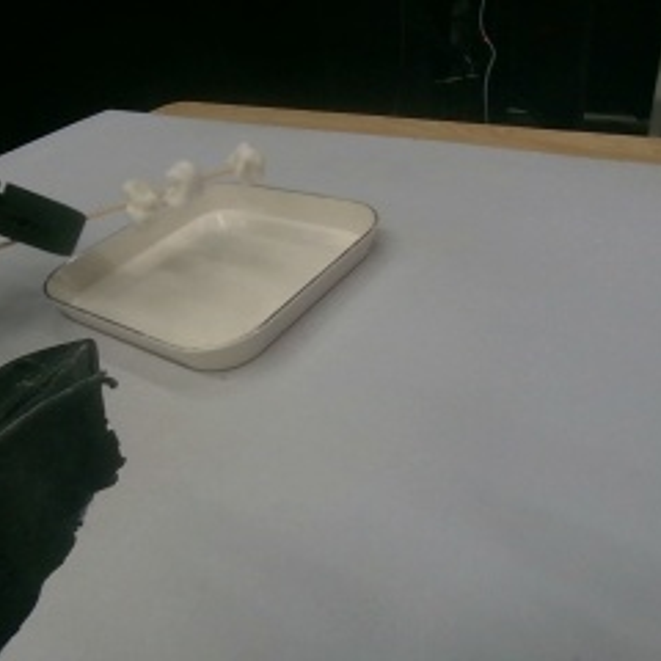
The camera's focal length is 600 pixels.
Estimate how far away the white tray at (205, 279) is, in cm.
33.6
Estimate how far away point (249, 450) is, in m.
0.234
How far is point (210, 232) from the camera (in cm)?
39.1
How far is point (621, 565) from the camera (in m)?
0.176
